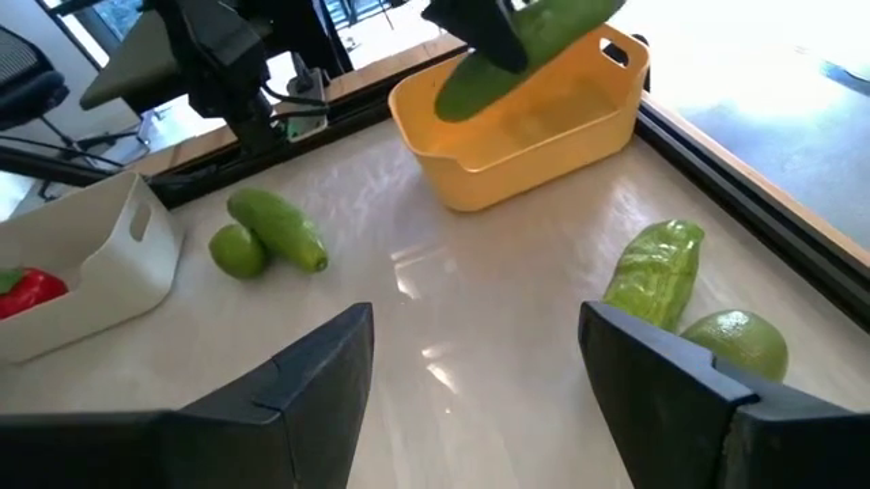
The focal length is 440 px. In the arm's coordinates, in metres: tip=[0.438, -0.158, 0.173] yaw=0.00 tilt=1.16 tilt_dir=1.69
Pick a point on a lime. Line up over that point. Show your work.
Lime: pixel (737, 344)
Spot straight below the gripper: below the picture
Error right in the picture: about 0.106 m
Error up in the picture: about 0.056 m
Picture right, in the arm's axes = (cos(yaw), sin(yaw)) = (cos(0.00), sin(0.00)) = (1.000, 0.000)
Picture up, in the arm's axes = (-sin(yaw), cos(yaw)) = (0.000, 1.000)
Move = error right * picture right + error up * picture up = 0.106 * (1.000, 0.000) + 0.056 * (0.000, 1.000) = (0.106, 0.056) m
Target = tip + move = (0.438, -0.158) + (0.106, 0.056) = (0.544, -0.102) m
Length of the move = sqrt(0.106^2 + 0.056^2) = 0.120 m
Lined up to begin with (within 0.02 m)? 0.120 >= 0.02, so no
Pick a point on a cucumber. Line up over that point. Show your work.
Cucumber: pixel (657, 277)
Spot straight below the gripper: below the picture
Error right in the picture: about 0.082 m
Error up in the picture: about 0.103 m
Picture right, in the arm's axes = (cos(yaw), sin(yaw)) = (cos(0.00), sin(0.00)) = (1.000, 0.000)
Picture up, in the arm's axes = (-sin(yaw), cos(yaw)) = (0.000, 1.000)
Move = error right * picture right + error up * picture up = 0.082 * (1.000, 0.000) + 0.103 * (0.000, 1.000) = (0.082, 0.103) m
Target = tip + move = (0.438, -0.158) + (0.082, 0.103) = (0.520, -0.055) m
Length of the move = sqrt(0.082^2 + 0.103^2) = 0.132 m
Lined up to begin with (within 0.02 m)? 0.132 >= 0.02, so no
